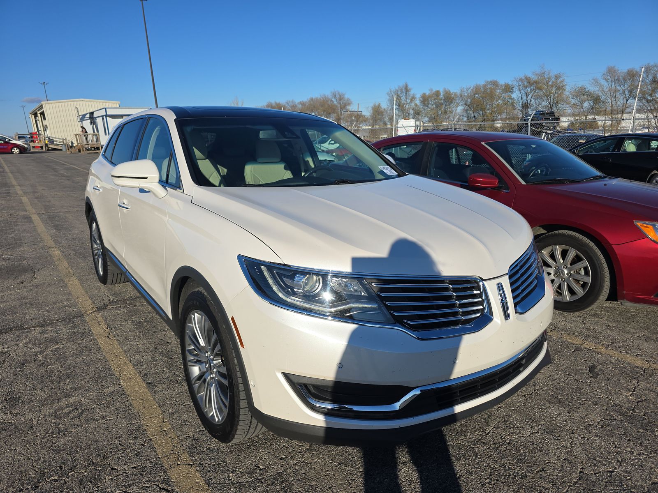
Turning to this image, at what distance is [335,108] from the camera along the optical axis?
211ft

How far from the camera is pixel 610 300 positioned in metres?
4.31

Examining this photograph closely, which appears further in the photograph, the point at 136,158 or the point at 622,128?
the point at 622,128

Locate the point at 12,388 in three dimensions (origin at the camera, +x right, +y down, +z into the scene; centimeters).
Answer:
(-204, 92, 295)

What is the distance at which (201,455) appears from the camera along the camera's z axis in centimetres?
231

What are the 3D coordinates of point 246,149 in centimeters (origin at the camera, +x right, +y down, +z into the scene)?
(-57, -67, 315)

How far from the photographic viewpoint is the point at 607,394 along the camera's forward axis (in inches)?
113

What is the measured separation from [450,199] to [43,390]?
2860 mm

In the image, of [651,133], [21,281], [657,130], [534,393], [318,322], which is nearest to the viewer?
[318,322]

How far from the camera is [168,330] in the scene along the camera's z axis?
3805 millimetres

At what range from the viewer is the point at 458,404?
204cm

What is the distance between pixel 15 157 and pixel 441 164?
38.5m

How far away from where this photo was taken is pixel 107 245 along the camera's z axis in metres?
4.30

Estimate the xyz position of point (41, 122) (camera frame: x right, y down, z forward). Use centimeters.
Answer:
(-4710, -2033, 7481)

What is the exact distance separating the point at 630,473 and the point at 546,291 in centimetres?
94

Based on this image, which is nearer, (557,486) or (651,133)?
(557,486)

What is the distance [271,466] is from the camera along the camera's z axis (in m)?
2.24

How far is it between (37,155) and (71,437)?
4236 cm

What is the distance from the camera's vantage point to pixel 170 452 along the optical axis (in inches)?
92.2

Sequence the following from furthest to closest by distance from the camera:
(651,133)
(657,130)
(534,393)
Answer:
1. (657,130)
2. (651,133)
3. (534,393)

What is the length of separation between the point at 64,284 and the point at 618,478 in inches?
203

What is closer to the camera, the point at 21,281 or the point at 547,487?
the point at 547,487

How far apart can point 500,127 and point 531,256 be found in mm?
30538
